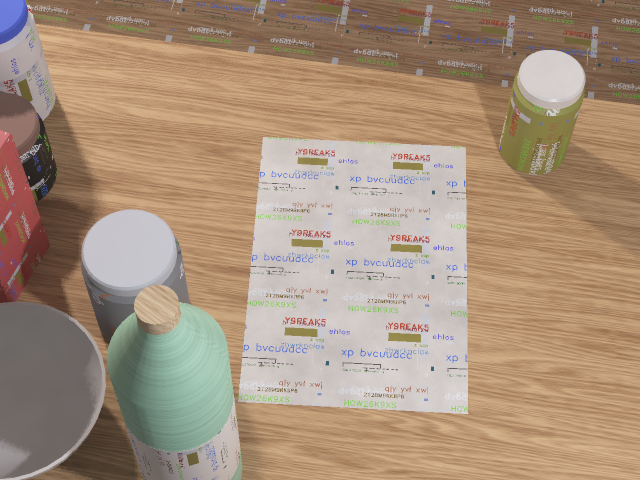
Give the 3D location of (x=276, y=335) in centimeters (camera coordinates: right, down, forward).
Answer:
(-4.1, 9.0, 116.2)

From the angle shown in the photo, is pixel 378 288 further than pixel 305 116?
No

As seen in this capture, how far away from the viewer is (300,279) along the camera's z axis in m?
1.194

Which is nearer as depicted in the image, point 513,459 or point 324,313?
point 513,459

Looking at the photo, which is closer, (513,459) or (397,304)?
(513,459)

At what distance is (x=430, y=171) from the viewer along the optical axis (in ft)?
4.133

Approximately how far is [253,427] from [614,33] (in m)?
1.434

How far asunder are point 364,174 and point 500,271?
6.77 inches

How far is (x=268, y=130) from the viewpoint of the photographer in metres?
1.284

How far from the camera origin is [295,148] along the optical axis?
4.175 feet

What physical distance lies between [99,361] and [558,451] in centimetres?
41.6

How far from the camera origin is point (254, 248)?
1211mm

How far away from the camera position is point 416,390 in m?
1.135

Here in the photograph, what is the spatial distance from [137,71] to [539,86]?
0.435 meters

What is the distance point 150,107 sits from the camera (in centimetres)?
129.8

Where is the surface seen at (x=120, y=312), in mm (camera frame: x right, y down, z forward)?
(-174, 63, 1076)

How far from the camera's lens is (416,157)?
1268mm
